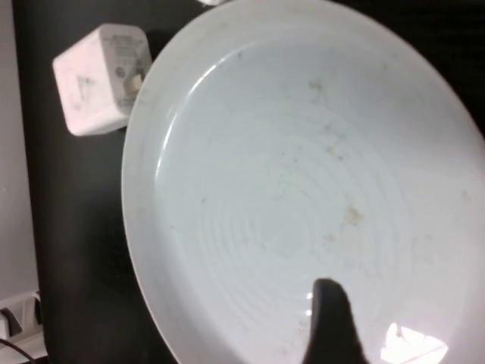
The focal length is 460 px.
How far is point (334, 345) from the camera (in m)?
0.085
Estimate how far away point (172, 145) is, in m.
0.233
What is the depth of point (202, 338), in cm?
24.3
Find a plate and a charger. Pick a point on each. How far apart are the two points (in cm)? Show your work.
Plate: pixel (300, 151), depth ~ 18.3 cm
Charger: pixel (100, 73), depth ~ 22.7 cm
Gap across the image ~ 10.2 cm
Depth gap = 22.7 - 18.3 = 4.4 cm
Straight-line distance = sqrt(gap across the image**2 + depth gap**2) = sqrt(10.2**2 + 4.4**2) = 11.1 cm
